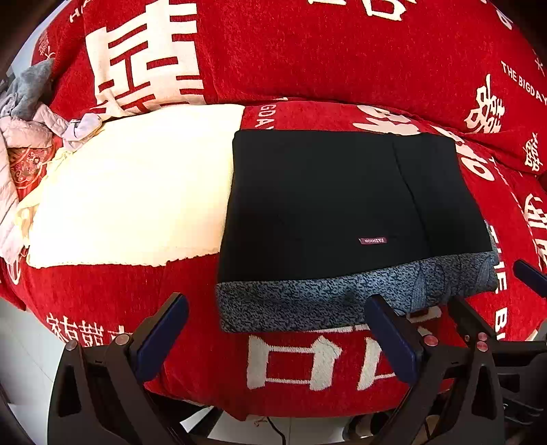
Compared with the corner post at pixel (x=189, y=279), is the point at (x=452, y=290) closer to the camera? Corner post not visible.
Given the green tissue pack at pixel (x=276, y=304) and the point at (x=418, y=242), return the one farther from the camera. Can't see any green tissue pack.
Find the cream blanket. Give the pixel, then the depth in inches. (x=137, y=191), 10.3 inches
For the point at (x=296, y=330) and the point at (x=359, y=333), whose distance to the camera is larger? The point at (x=359, y=333).
